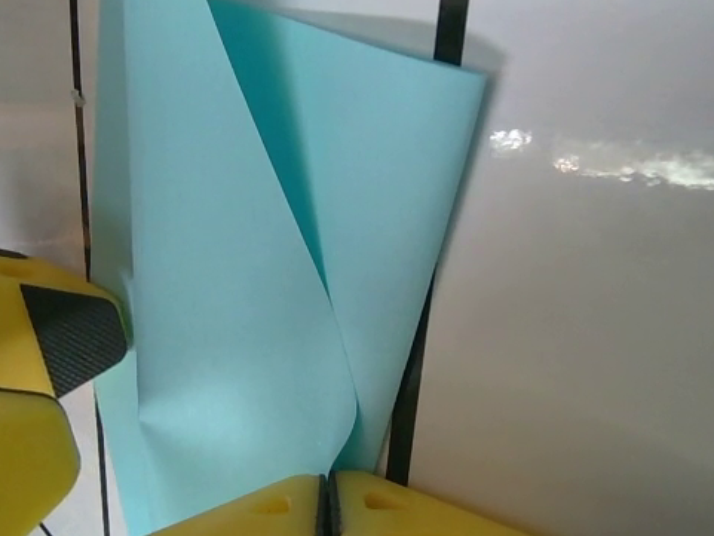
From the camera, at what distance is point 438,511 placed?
74 mm

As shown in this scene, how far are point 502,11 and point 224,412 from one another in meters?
0.08

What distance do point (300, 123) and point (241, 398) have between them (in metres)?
0.05

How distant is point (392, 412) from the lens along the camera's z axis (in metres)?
0.09

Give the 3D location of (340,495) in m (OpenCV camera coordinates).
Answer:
(-0.002, 0.031, 0.079)

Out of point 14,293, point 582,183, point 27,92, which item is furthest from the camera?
point 27,92

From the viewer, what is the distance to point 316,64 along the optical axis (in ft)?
0.27

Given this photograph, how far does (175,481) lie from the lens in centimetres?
12.0

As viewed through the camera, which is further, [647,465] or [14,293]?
[14,293]

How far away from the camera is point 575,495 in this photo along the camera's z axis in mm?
68

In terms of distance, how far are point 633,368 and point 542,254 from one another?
1.5 cm

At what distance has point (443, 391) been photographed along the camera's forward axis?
0.08 m

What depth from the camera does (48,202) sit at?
15.6 cm

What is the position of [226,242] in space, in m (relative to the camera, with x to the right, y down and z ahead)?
(-0.021, -0.004, 0.093)

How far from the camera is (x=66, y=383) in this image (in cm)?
13.2

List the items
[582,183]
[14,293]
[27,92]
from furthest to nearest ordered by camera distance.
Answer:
[27,92]
[14,293]
[582,183]

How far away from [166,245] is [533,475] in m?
0.07

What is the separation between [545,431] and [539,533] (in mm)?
14

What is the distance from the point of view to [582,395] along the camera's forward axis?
6.6 cm

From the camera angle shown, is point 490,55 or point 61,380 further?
point 61,380

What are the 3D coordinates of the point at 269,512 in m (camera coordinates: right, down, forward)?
(-0.011, 0.032, 0.074)

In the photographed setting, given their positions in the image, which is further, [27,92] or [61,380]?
[27,92]
